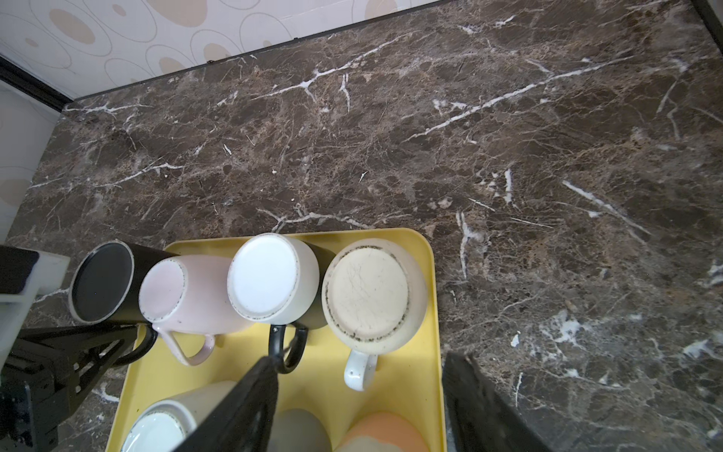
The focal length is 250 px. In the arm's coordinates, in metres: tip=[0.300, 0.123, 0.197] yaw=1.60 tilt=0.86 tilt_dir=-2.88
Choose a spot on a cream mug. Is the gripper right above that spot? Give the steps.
Cream mug: at (375, 284)
Spot straight below the gripper: (393, 347)
Offset right in the picture ≈ -0.011 m
Offset up in the picture ≈ 0.040 m
Picture right, in the arm's axes = (cos(yaw), sin(yaw)) = (cos(1.60), sin(1.60)) = (-0.029, 1.000)
Picture up, in the arm's axes = (-sin(yaw), cos(yaw)) = (-1.000, -0.029)
Move = offset right × picture right + offset up × picture up = -0.011 × (-0.029, 1.000) + 0.040 × (-1.000, -0.029) = (-0.040, -0.012) m
Target = tip + move = (0.300, 0.123) + (-0.040, -0.012) = (0.260, 0.111) m
Distance to move = √((-0.040)² + (-0.012)²) = 0.042 m
Lined up (within 0.02 m)? 0.042 ≥ 0.02, so no
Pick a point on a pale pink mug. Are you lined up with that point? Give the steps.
Pale pink mug: at (184, 303)
Spot straight below the gripper: (393, 347)
Offset right in the picture ≈ -0.180 m
Offset up in the picture ≈ 0.030 m
Picture right, in the arm's axes = (cos(yaw), sin(yaw)) = (cos(1.60), sin(1.60)) = (-0.029, 1.000)
Picture up, in the arm's axes = (-sin(yaw), cos(yaw)) = (-1.000, -0.029)
Move = offset right × picture right + offset up × picture up = -0.180 × (-0.029, 1.000) + 0.030 × (-1.000, -0.029) = (-0.025, -0.181) m
Target = tip + move = (0.300, 0.123) + (-0.025, -0.181) = (0.275, -0.058) m
Distance to move = √((-0.025)² + (-0.181)²) = 0.183 m
Lined up (within 0.02 m)? 0.183 ≥ 0.02, so no
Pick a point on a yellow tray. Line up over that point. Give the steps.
Yellow tray: at (405, 391)
Spot straight below the gripper: (393, 347)
Offset right in the picture ≈ -0.002 m
Offset up in the picture ≈ -0.044 m
Picture right, in the arm's axes = (cos(yaw), sin(yaw)) = (cos(1.60), sin(1.60)) = (-0.029, 1.000)
Picture up, in the arm's axes = (-sin(yaw), cos(yaw)) = (-1.000, -0.029)
Move = offset right × picture right + offset up × picture up = -0.002 × (-0.029, 1.000) + (-0.044) × (-1.000, -0.029) = (0.044, -0.001) m
Target = tip + move = (0.300, 0.123) + (0.044, -0.001) = (0.344, 0.122) m
Distance to move = √(0.044² + (-0.001)²) = 0.044 m
Lined up already (within 0.02 m)? 0.044 ≥ 0.02, so no
